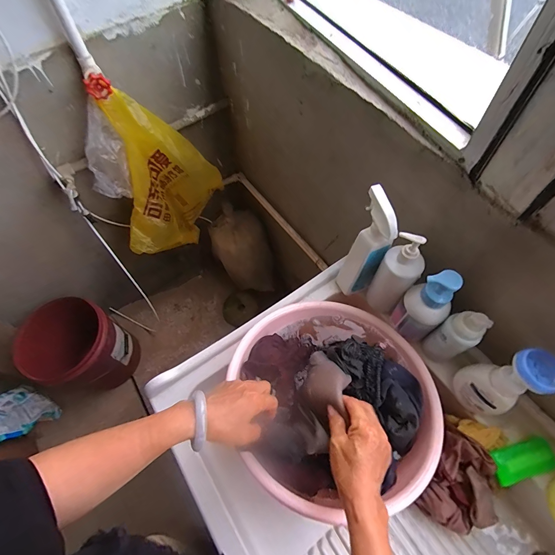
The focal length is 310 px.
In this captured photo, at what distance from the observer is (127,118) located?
86.2cm

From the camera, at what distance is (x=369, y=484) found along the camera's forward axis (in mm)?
353

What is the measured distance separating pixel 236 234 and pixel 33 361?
83.4cm

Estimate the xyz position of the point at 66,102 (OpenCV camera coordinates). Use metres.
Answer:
(-0.628, -0.522, 0.926)

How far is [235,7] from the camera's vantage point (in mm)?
730

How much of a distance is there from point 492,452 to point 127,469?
1.893 feet

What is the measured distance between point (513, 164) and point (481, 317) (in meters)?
0.231

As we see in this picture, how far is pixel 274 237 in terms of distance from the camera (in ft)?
4.662

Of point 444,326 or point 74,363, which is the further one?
point 74,363

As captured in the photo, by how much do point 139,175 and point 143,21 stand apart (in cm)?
39.2

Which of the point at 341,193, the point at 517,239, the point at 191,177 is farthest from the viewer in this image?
the point at 191,177

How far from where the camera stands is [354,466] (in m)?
0.358

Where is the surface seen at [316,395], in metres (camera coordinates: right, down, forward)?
(0.058, 0.178, 0.469)

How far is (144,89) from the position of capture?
91.3 cm

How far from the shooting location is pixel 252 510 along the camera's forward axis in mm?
554

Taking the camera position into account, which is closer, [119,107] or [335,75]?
[335,75]

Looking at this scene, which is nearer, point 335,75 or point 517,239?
point 517,239

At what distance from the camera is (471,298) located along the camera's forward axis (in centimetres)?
53.9

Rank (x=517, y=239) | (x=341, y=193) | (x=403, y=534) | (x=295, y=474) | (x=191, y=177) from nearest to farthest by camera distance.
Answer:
1. (x=517, y=239)
2. (x=295, y=474)
3. (x=403, y=534)
4. (x=341, y=193)
5. (x=191, y=177)

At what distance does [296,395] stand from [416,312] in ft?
0.852

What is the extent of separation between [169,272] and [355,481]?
1408 millimetres

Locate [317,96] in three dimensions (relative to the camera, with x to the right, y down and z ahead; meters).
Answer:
(0.085, -0.384, 0.659)

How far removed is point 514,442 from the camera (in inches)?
21.34
